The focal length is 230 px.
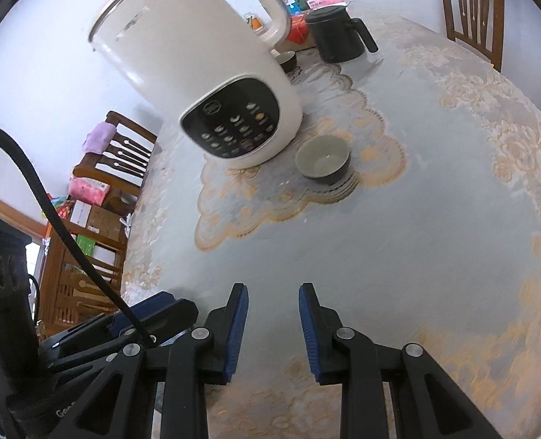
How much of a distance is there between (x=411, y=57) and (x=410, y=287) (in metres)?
0.378

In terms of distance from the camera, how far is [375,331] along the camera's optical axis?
6.41 inches

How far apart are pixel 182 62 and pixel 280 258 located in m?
0.231

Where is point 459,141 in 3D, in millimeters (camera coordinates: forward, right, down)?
(183, 210, -91)

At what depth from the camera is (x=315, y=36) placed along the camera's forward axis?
32.0cm

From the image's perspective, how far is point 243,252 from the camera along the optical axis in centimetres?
27.2

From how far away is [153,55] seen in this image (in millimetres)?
166

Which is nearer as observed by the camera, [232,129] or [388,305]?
[388,305]

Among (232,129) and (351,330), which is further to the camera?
(232,129)

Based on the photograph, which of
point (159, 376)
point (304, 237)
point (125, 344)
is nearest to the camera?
point (159, 376)

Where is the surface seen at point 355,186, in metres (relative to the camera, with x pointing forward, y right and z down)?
(0.232, 0.090, -0.036)

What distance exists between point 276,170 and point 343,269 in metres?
0.161

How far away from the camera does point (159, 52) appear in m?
0.165

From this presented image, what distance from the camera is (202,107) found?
21.7 cm

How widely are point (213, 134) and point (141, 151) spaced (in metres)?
0.952

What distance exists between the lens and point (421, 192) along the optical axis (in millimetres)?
190

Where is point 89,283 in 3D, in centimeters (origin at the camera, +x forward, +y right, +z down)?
(58.1, -61.6, 20.5)

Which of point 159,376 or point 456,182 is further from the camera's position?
point 456,182

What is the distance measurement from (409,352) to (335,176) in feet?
0.599

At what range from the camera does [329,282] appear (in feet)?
0.668

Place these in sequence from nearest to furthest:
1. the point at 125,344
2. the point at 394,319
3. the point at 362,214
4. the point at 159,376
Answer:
1. the point at 159,376
2. the point at 125,344
3. the point at 394,319
4. the point at 362,214

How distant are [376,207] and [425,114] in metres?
0.151

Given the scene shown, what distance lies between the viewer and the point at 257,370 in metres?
0.199
